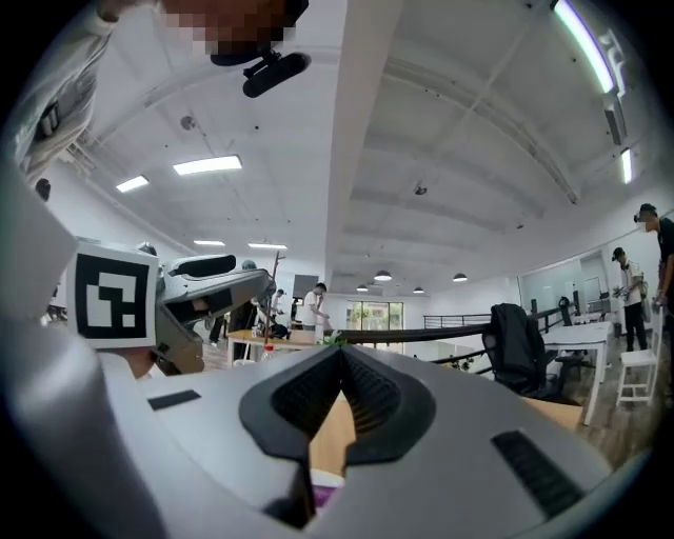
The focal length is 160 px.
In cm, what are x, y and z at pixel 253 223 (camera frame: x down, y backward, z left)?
(-141.2, -461.7, 273.6)

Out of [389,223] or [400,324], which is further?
[400,324]

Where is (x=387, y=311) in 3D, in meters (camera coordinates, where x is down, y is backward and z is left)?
(1.847, -6.566, -2.039)

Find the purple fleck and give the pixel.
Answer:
(322, 496)

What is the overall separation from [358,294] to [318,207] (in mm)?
4257

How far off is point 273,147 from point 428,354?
7503 millimetres

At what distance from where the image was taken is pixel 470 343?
4.20 m

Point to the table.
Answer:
[332, 432]

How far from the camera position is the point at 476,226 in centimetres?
352.1

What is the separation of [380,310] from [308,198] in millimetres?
5188

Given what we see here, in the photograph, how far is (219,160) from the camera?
1518 mm

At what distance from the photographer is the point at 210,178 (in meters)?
2.72

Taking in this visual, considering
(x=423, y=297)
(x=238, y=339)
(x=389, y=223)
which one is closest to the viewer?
(x=238, y=339)

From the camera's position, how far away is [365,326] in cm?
628.6

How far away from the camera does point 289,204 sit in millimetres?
3798

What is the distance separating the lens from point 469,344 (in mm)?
4218

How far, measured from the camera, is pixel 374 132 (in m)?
1.84

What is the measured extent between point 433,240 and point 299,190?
3.99 metres

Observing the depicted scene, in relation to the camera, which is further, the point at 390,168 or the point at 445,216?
the point at 445,216
